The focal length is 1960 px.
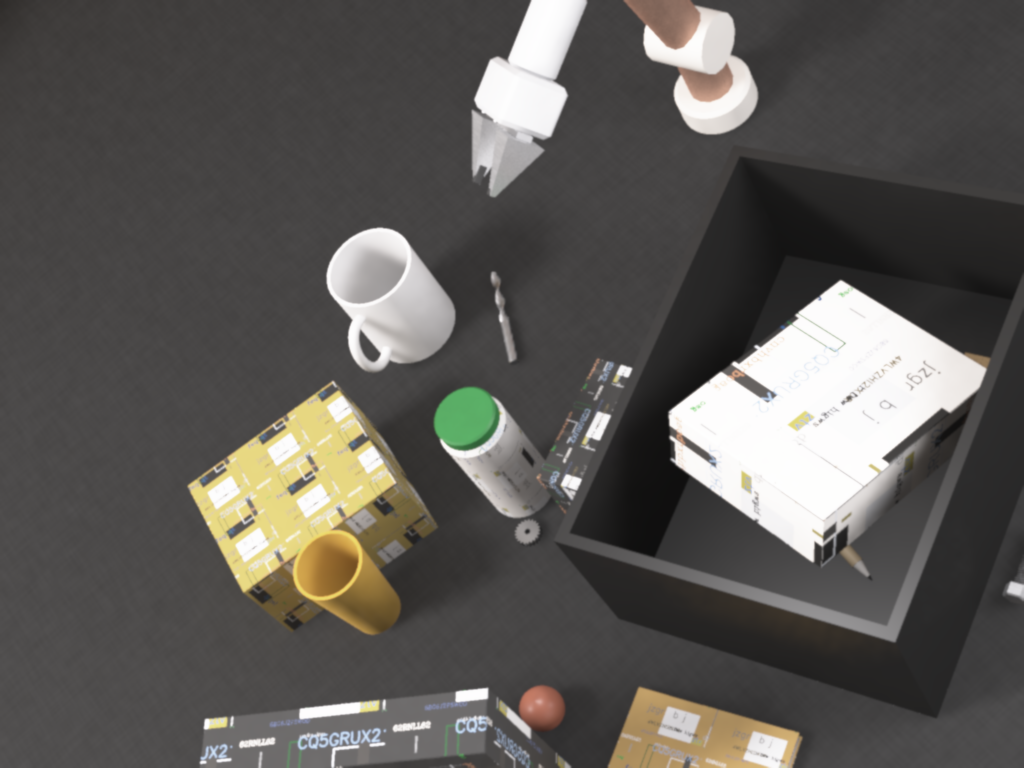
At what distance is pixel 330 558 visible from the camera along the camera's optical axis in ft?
5.923

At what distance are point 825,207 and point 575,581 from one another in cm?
40.6

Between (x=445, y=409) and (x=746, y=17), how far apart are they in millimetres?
582

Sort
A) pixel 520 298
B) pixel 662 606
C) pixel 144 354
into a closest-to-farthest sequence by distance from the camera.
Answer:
pixel 662 606, pixel 520 298, pixel 144 354

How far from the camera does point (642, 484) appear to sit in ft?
5.614

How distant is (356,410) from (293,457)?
0.270ft

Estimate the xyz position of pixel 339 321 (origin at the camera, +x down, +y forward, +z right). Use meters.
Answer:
(-0.065, 2.036, -0.179)

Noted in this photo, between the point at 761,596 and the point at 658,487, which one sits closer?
the point at 761,596

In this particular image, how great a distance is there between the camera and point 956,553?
5.084 ft

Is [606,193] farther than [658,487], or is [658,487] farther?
[606,193]

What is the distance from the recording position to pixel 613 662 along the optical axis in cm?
173.3

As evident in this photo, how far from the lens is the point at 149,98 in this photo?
2305 millimetres

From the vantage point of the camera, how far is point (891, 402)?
1.599 m

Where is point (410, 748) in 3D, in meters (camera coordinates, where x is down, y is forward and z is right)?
(0.286, 1.541, -0.080)

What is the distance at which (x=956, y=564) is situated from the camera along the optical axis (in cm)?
155.6

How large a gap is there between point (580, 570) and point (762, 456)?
0.196m

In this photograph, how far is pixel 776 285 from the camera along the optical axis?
185.8 cm
